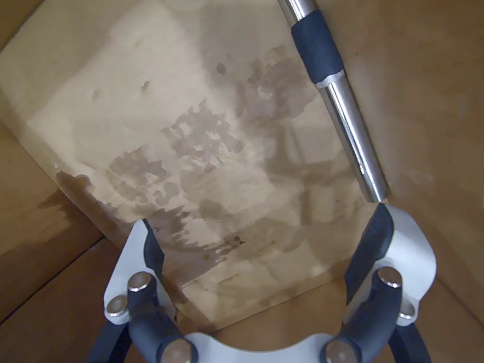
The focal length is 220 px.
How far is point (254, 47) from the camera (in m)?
0.132
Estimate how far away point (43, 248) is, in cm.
14.3
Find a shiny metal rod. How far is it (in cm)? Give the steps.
Location: (344, 116)
Edge pixels: (312, 82), (344, 67)
Size in the image = sqrt((344 - 312)^2 + (82 - 67)^2) = 35 px
Actual size ≈ 2.1 cm
Distance from the camera = focal length * actual size / size in the image = 220 * 2.1 / 35 = 13.2 cm
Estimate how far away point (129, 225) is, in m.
0.179
